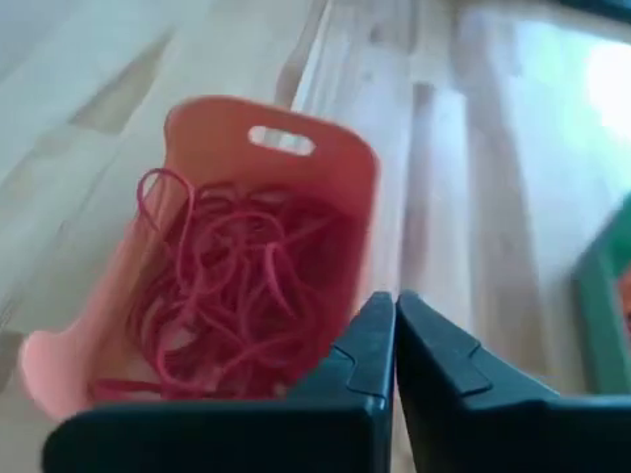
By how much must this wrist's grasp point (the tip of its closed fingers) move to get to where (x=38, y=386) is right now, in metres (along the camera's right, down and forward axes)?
(-0.104, 0.026, 0.028)

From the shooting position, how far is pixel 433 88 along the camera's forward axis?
0.34 m

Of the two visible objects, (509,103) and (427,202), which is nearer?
(427,202)

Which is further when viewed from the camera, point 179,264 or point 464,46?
point 464,46

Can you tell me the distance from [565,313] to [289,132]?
7.45 inches

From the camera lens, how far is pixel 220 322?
8.07 inches

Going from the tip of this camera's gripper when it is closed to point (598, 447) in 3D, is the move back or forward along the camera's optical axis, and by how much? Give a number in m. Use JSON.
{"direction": "back", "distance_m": 0.074}

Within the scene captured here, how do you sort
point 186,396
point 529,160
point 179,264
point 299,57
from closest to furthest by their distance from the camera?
point 186,396, point 179,264, point 529,160, point 299,57

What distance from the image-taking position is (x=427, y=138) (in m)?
0.31

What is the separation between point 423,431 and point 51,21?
37.5 centimetres

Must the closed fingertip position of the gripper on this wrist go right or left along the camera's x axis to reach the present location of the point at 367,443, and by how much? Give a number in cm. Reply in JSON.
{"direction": "left", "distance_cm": 1.7}

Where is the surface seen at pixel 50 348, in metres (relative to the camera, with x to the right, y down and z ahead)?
(-0.088, 0.038, 0.151)

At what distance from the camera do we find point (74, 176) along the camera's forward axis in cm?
25.1

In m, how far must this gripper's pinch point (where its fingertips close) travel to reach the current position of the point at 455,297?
0.14

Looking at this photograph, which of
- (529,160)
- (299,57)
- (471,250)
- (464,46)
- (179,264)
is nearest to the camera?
(179,264)

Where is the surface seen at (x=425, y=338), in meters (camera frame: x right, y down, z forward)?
(0.020, 0.018, 0.076)

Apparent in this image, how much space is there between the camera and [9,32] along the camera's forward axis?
1.019 feet

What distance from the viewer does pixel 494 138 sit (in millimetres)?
319

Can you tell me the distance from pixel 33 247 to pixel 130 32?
189mm

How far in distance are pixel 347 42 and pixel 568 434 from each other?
37.7cm

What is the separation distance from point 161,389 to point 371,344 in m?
0.14

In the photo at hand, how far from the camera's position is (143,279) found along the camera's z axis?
0.691 ft

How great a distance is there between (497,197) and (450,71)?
0.14 metres

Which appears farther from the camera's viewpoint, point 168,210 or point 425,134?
point 425,134

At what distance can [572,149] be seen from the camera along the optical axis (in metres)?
0.33

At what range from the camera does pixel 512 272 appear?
0.823 ft

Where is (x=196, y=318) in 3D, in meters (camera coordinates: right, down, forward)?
(-0.055, 0.039, 0.207)
